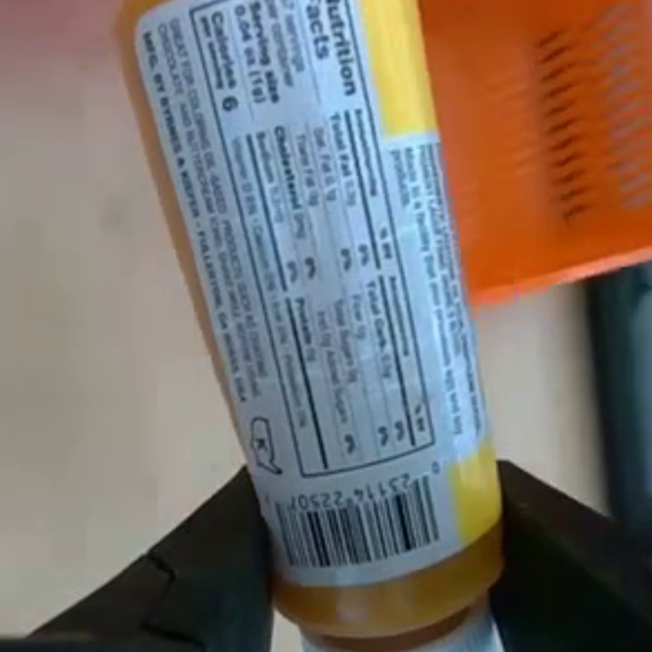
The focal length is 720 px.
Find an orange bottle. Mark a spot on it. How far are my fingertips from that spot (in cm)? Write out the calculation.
Where the fingertips would meet: pixel (373, 491), depth: about 10.9 cm
Orange bottle: pixel (312, 299), depth: about 7.4 cm
Ahead = object depth - fingertip depth = 7.4 - 10.9 = -3.5 cm
Right of the fingertips: about -1.0 cm
Down from the fingertips: about -2.6 cm
Straight-line distance = sqrt(ahead^2 + right^2 + down^2) = sqrt((-3.5)^2 + (-1.0)^2 + (-2.6)^2) = 4.5 cm
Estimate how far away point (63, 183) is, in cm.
20.9
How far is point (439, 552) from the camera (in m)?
0.082
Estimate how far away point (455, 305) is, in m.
0.081
